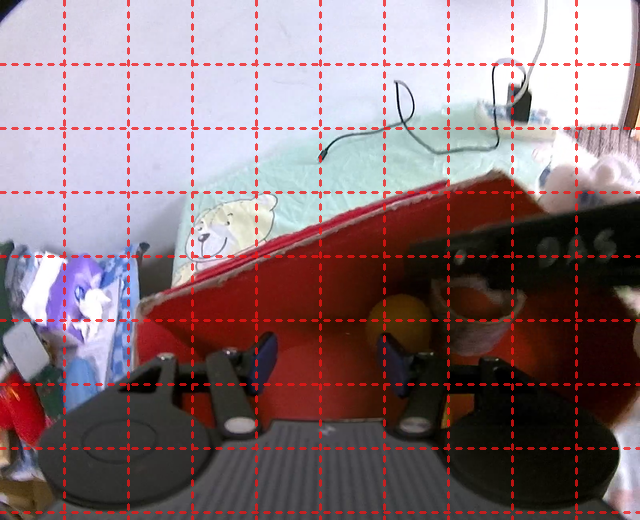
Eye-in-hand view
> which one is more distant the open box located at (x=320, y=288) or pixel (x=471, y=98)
pixel (x=471, y=98)
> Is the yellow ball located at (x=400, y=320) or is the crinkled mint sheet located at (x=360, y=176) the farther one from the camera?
the crinkled mint sheet
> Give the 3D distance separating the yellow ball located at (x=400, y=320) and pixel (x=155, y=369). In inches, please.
7.1 inches
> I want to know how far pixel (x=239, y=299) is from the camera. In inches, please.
8.0 inches
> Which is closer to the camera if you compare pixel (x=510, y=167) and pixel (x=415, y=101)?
pixel (x=510, y=167)
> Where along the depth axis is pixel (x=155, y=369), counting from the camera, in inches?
3.2 inches
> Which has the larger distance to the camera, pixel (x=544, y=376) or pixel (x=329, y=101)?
pixel (x=329, y=101)
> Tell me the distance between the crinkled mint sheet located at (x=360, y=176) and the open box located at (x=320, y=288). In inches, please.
10.6 inches
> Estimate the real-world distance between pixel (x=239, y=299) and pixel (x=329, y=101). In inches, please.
17.1 inches
